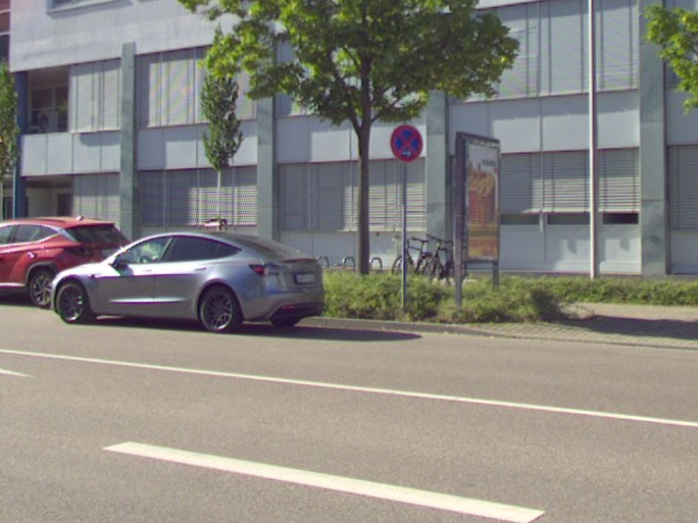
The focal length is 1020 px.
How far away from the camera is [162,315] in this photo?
14.9m

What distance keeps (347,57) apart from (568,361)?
7.83 meters

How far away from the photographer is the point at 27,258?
19.2 meters

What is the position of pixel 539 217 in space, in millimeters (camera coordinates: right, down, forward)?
(4539, -1047, 24410)

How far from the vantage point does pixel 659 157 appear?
2234cm

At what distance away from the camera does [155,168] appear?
30.8m

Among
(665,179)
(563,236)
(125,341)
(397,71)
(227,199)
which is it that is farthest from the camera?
(227,199)

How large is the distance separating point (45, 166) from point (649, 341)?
2450 cm

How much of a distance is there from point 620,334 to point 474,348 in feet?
8.18

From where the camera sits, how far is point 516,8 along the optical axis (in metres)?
24.1

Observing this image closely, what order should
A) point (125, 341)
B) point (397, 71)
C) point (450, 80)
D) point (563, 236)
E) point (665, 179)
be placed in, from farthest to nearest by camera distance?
point (563, 236) → point (665, 179) → point (450, 80) → point (397, 71) → point (125, 341)

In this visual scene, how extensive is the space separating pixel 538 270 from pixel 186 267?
37.8 feet

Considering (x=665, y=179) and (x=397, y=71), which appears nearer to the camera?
(x=397, y=71)

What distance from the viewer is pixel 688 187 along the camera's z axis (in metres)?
22.3

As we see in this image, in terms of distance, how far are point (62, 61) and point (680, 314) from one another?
74.6ft

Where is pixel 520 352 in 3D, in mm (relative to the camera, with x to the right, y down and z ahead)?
(2138, 1081, 12826)

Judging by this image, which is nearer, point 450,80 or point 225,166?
point 450,80

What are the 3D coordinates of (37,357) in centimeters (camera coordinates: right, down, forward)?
(-350, 104, 1148)

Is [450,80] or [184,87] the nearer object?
[450,80]

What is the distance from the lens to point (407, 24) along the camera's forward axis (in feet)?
53.1

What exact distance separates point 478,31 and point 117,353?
24.8 feet

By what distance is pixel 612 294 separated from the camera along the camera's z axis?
1904 centimetres

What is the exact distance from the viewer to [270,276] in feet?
46.6
